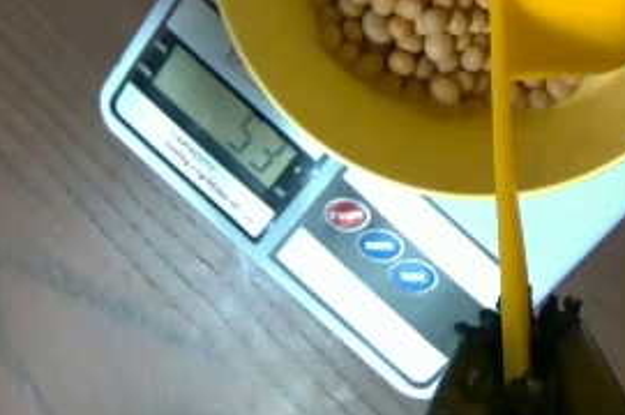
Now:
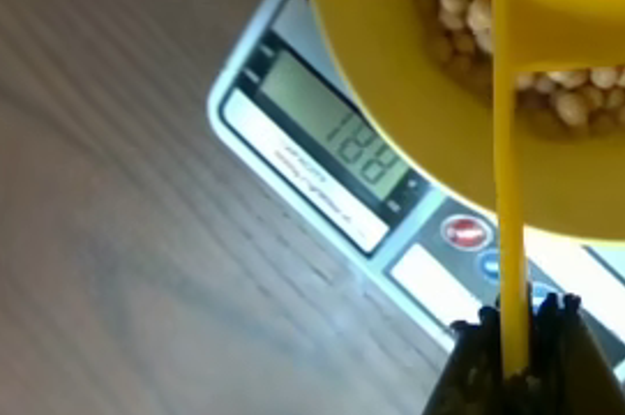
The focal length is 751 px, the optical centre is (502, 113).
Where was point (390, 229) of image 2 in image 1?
[276, 214]
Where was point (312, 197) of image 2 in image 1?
[201, 185]
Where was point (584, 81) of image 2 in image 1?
[456, 66]
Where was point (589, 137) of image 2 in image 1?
[461, 117]
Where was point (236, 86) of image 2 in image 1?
[129, 80]
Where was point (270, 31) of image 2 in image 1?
[164, 27]
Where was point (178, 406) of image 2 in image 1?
[57, 404]
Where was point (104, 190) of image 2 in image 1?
out of view
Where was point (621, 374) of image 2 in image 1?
hidden
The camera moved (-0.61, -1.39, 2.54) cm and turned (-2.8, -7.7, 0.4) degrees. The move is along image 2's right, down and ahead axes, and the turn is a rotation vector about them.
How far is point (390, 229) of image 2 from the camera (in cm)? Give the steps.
In image 1: (276, 214)
Lens distortion: small
Corrected for the turn = (276, 214) rotated by (2.8, 7.7, -0.4) degrees = (384, 175)
Shift in y = 175 - 229 = -54 px
Pixels from centre = 175 - 113 = 62 px
Depth = (focal length * move down - pixels from centre * move ahead) / shift = (751 * (-1.39) - 62 * 2.54) / (-54) = (-1043.89 - 157.48) / (-54) = -1201.37 / (-54) = 22.2 cm
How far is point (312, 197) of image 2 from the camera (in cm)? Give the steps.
In image 1: (201, 185)
Lens distortion: small
Corrected for the turn = (201, 185) rotated by (2.8, 7.7, -0.4) degrees = (314, 147)
Shift in y = 147 - 197 = -50 px
Pixels from centre = 147 - 113 = 34 px
Depth = (focal length * move down - pixels from centre * move ahead) / shift = (751 * (-1.39) - 34 * 2.54) / (-50) = (-1043.89 - 86.36) / (-50) = -1130.25 / (-50) = 22.6 cm
